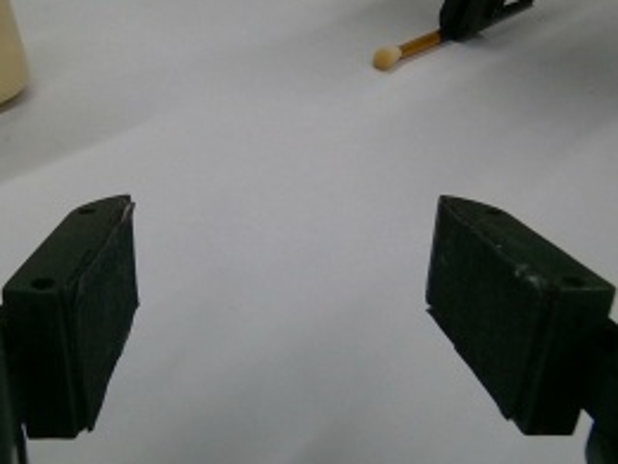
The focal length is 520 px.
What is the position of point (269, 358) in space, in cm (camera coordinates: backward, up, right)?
(-16.8, -4.1, -1.3)

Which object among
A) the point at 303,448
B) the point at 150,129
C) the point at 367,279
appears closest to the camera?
the point at 303,448

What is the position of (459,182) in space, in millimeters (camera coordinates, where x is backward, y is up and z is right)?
(-242, 23, 67)

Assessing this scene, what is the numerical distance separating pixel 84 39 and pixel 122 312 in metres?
0.26

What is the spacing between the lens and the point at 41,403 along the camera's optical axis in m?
0.07

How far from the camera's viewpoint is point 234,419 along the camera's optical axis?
5.98 inches

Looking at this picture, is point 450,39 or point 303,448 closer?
point 303,448

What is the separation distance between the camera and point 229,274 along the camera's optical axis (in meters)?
0.19

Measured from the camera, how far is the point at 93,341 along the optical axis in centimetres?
7.6

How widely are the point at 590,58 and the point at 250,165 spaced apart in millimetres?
240

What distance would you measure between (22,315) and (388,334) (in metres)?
0.13

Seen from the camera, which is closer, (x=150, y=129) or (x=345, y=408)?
(x=345, y=408)

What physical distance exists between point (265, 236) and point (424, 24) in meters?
0.22

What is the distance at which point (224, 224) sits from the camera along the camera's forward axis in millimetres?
205

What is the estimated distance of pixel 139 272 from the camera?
18.4cm

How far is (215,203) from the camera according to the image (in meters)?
0.21

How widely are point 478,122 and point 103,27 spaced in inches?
8.92

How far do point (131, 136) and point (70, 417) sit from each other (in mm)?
186

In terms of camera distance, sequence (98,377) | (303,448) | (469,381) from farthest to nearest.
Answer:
1. (469,381)
2. (303,448)
3. (98,377)

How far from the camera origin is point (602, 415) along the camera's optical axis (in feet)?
0.25

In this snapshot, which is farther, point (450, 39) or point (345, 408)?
point (450, 39)

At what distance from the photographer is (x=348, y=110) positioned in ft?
0.89

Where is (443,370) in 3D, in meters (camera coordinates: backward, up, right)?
(-0.174, -0.045, 0.043)
